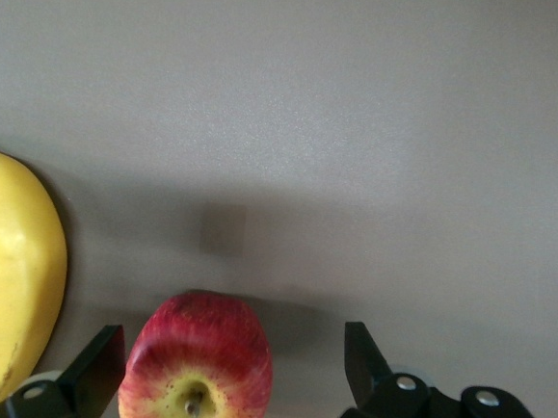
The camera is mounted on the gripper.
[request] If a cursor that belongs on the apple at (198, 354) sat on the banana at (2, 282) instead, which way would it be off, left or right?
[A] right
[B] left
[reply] B
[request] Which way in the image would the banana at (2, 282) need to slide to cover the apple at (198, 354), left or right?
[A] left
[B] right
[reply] B
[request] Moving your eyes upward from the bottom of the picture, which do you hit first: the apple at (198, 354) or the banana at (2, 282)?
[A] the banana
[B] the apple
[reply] B
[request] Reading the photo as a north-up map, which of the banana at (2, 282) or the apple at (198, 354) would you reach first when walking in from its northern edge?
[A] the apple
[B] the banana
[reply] B
